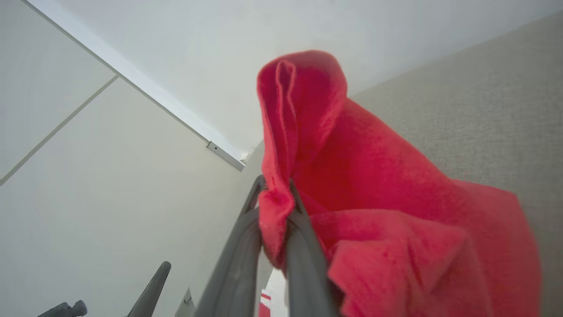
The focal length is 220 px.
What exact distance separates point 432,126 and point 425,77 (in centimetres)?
9.8

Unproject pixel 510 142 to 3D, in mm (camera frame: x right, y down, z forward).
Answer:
(179, -12, 163)

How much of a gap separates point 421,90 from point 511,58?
0.281ft

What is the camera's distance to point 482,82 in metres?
0.21

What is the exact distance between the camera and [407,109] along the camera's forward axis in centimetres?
26.3

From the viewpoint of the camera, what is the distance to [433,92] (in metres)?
0.25

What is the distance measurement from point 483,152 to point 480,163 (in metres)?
0.01

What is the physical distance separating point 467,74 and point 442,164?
126mm

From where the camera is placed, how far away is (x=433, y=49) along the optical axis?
0.33 m

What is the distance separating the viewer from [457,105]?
218mm

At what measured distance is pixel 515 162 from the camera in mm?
154

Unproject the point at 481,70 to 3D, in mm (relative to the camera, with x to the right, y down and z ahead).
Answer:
(215, -94, 226)

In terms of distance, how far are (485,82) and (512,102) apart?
4.3 centimetres

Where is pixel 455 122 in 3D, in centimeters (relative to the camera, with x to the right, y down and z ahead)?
(16.8, -3.4, 20.7)

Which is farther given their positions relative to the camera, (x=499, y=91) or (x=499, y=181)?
(x=499, y=91)

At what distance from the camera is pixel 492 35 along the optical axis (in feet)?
0.89

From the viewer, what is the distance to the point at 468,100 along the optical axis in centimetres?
21.3

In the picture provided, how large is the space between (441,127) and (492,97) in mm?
50

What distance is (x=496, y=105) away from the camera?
0.19 m
